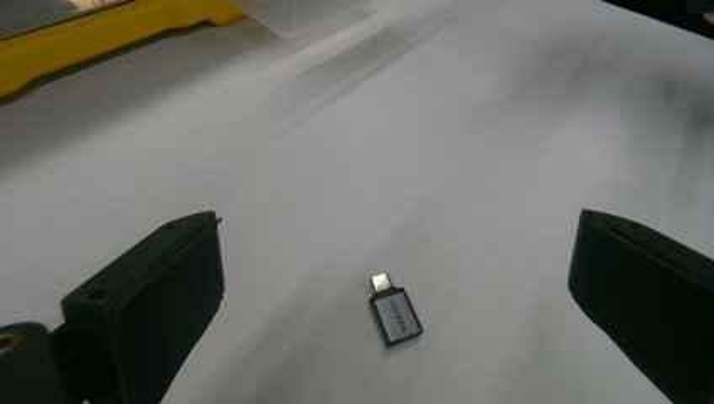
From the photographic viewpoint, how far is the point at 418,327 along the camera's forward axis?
135 mm

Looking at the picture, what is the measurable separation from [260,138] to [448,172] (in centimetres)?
9.9

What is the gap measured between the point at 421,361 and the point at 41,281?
0.14 m

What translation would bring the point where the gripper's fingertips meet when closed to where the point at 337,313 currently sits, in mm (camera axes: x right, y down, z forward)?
(-17, 35, 26)

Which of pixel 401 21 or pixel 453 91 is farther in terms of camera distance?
pixel 401 21

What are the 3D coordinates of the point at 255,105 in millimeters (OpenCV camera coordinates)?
(-57, -54, 203)

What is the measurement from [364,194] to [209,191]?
71 mm

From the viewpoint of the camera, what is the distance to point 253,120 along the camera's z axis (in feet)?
0.64

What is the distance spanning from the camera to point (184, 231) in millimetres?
78

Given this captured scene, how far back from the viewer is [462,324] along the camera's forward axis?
5.62 inches

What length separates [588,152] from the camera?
0.696 ft

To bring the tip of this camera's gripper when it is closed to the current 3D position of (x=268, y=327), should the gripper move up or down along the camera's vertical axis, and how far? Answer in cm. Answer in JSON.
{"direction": "down", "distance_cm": 3.8}

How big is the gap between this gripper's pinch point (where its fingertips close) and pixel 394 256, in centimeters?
4.7

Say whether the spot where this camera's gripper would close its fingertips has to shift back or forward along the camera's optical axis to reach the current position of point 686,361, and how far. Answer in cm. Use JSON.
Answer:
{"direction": "back", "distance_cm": 4.9}

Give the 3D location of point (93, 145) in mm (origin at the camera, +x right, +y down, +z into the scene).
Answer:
(-126, -27, 173)

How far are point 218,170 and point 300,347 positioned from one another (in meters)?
0.09

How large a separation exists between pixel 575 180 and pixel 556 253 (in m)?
0.05

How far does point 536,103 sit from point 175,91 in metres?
0.22

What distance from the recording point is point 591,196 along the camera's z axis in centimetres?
19.1

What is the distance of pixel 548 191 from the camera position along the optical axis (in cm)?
19.0

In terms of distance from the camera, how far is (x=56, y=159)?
0.545 ft

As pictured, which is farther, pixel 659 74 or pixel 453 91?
pixel 659 74

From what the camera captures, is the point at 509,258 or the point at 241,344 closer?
the point at 241,344

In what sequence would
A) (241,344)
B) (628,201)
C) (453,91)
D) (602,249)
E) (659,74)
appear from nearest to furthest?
(602,249) → (241,344) → (628,201) → (453,91) → (659,74)

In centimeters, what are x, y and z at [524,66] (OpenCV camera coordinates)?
(11.9, -9.7, 25.9)

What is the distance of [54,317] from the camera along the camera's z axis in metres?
0.13

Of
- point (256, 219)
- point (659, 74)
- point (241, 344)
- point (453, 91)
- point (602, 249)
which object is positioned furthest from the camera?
point (659, 74)
